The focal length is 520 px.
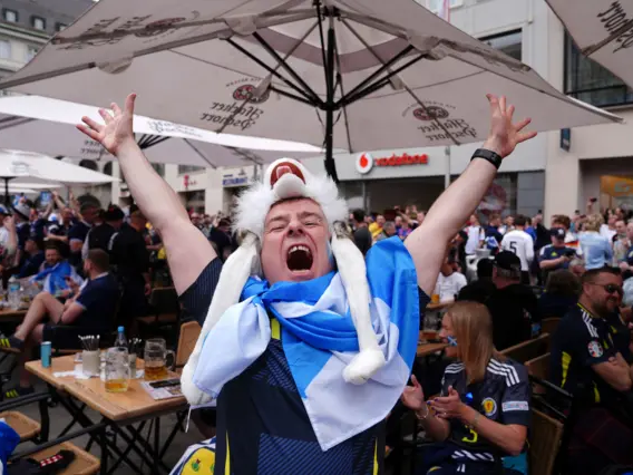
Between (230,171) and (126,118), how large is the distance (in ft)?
80.2

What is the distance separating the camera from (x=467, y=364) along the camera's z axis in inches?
102

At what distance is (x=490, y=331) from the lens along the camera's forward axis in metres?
2.63

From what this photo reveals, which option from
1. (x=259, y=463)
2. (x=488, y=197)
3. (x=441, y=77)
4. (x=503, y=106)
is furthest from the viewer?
(x=488, y=197)

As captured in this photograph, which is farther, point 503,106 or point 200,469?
point 200,469

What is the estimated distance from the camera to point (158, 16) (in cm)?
265

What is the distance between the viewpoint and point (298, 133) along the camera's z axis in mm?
5375

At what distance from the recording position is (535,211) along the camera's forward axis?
1461cm

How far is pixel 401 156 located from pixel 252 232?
16.2m

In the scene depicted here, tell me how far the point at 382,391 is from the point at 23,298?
5.85 m

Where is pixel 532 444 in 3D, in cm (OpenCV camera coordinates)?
(113, 108, 268)

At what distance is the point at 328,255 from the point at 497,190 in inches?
591

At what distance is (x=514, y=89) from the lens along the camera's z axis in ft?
13.0

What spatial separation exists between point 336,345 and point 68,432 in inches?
148

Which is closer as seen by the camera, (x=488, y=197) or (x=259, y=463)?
(x=259, y=463)

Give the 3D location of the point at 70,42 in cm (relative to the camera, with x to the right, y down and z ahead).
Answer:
(-127, -100, 271)

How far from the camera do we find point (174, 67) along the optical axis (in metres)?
4.04

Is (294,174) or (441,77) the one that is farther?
(441,77)

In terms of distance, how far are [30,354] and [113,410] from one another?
3334mm

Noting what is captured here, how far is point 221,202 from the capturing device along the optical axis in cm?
2686

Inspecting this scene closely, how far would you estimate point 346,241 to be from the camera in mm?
1661

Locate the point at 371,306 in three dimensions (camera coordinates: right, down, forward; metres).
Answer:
(0.16, 0.20, 1.51)

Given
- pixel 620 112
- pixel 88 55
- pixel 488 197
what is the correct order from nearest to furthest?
pixel 88 55
pixel 620 112
pixel 488 197
